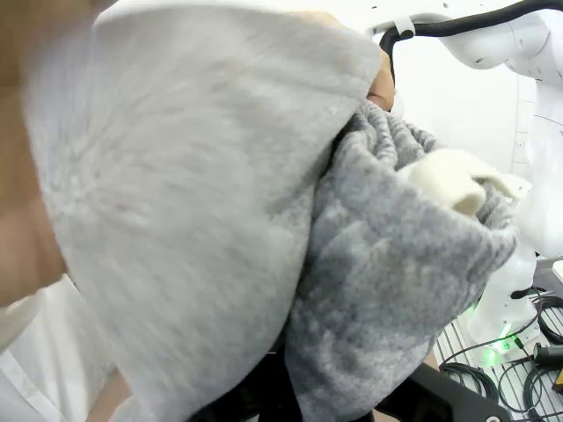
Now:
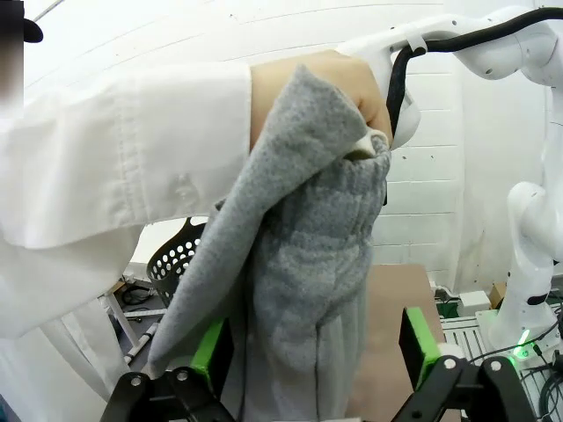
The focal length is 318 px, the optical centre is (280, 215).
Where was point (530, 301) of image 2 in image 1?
[513, 296]
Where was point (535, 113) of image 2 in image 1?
[506, 102]
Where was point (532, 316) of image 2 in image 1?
[514, 310]
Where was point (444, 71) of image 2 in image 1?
[415, 56]
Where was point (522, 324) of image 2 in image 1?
[504, 318]
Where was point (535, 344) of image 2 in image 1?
[516, 337]
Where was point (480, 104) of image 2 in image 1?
[450, 90]
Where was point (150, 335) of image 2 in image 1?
hidden
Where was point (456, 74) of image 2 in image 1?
[426, 59]
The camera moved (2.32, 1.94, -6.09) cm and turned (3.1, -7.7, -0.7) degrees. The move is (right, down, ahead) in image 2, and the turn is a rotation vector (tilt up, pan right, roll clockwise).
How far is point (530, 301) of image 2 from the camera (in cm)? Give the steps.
In image 1: (513, 296)
Lens distortion: too large to triangulate
Estimated depth ≈ 51.8 cm
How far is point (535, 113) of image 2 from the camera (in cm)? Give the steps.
In image 1: (506, 102)
Lens distortion: too large to triangulate
Estimated depth ≈ 121.3 cm
